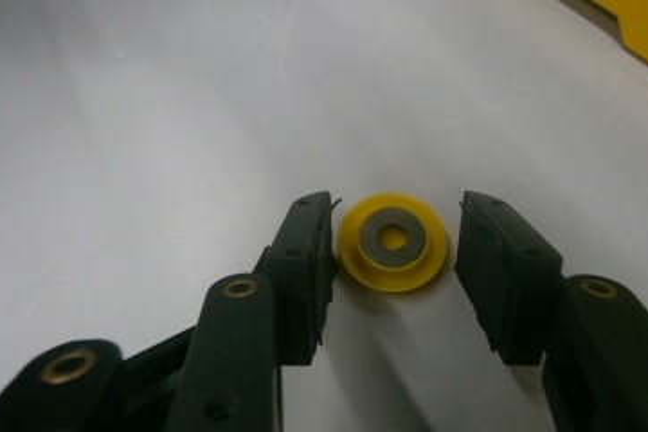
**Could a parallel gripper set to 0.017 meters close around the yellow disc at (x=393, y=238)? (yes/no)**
No

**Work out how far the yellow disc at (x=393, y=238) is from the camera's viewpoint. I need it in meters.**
0.103

